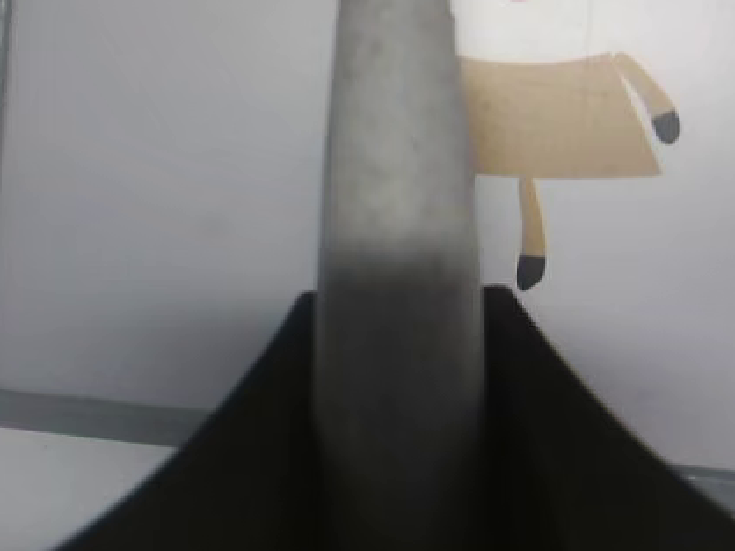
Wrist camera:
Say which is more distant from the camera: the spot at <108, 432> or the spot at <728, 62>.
The spot at <108, 432>
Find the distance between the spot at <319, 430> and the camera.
Approx. 9.6 centimeters
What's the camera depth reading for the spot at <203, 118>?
Approx. 18.3 centimeters
